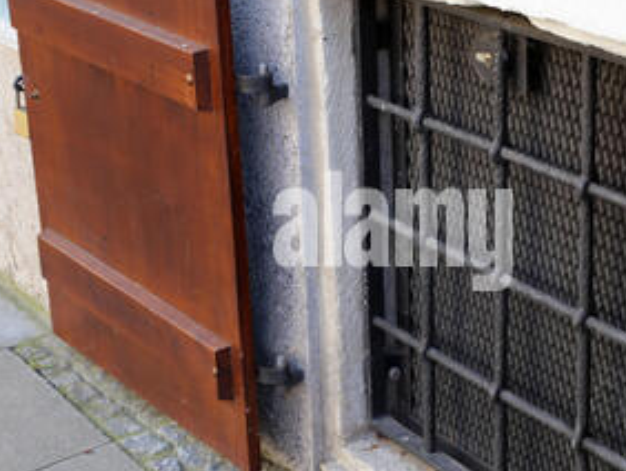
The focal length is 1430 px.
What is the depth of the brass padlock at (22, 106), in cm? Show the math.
Endpoints: (18, 75), (22, 137)
True span ≈ 24.5 cm
Span in pixels = sqrt((22 - 18)^2 + (137 - 75)^2) = 62 px
Depth = focal length * true span / span in pixels = 1430 * 24.5 / 62 = 565.1 cm
